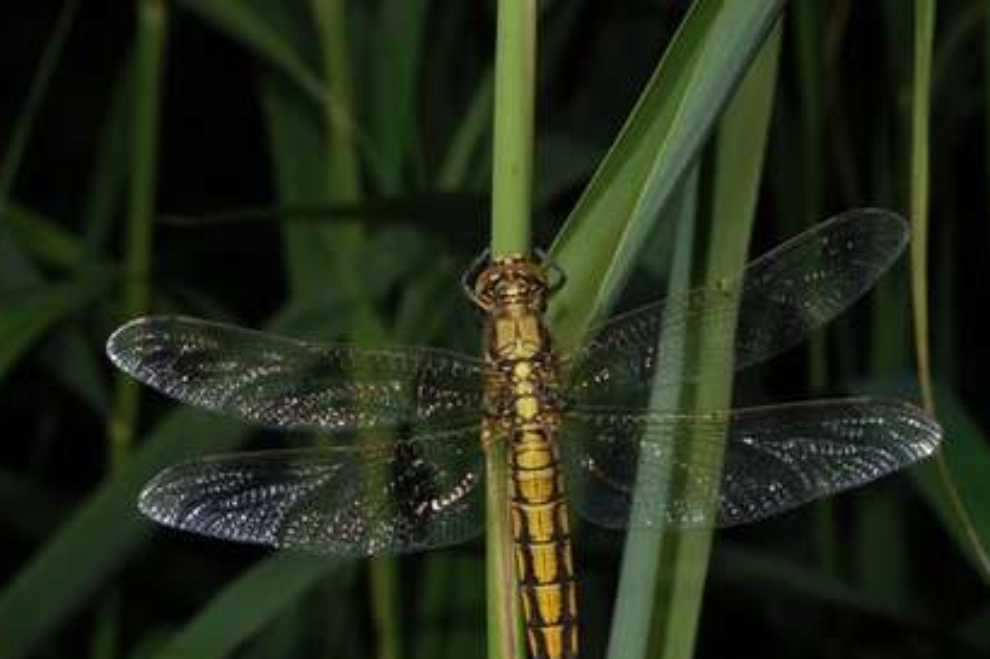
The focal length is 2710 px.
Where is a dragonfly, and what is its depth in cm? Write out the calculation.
Location: (534, 418)
Opposite edges: (143, 491), (918, 411)
Apparent span = √((918 - 143)² + (491 - 411)²) = 779 px
Physical span ≈ 7.6 cm
Depth = focal length × physical span / apparent span = 2710 × 7.6 / 779 = 26.4 cm
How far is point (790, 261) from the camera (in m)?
0.260
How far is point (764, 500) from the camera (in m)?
0.263
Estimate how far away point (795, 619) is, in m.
0.363
